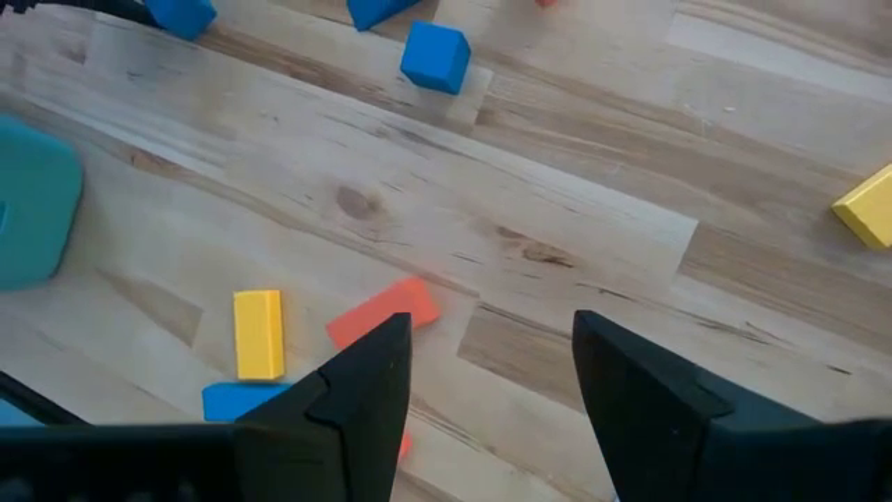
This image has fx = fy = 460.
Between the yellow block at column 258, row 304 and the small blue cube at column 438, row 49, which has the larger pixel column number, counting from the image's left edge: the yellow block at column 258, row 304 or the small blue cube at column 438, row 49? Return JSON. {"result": "the small blue cube"}
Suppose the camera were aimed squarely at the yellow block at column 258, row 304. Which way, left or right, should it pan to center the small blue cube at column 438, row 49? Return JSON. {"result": "right"}
